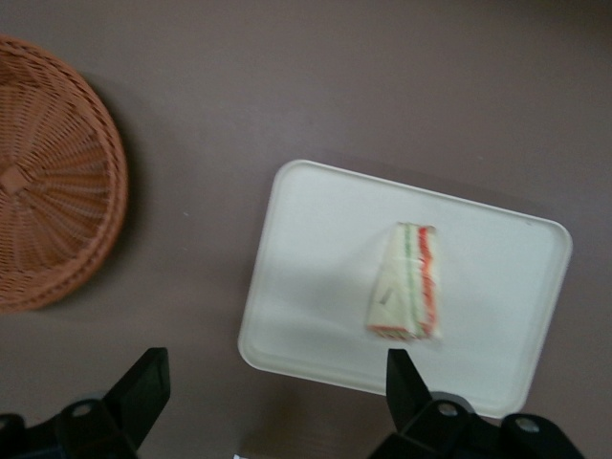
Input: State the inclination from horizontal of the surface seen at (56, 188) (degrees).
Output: 2
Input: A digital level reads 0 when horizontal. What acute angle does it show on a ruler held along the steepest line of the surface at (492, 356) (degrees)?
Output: 0
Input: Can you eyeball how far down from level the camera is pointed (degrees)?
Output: 85
